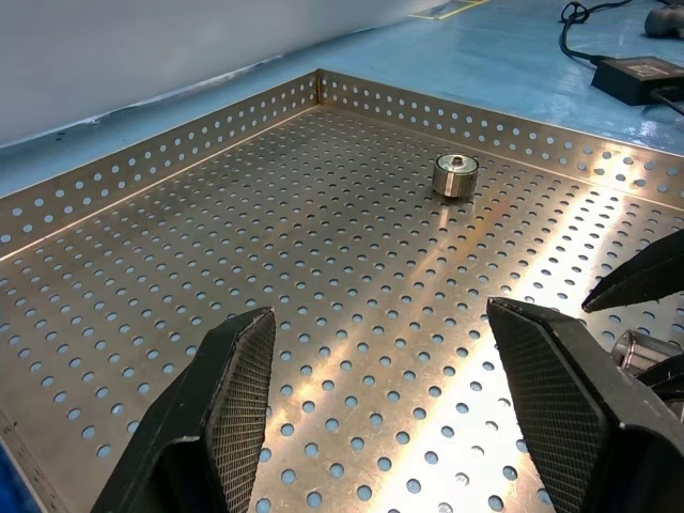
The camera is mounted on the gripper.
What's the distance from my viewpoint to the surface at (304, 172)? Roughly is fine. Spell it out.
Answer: fifteen inches
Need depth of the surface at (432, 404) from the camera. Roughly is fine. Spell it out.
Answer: eight inches
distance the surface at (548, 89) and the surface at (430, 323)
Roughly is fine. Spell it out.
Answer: seventeen inches
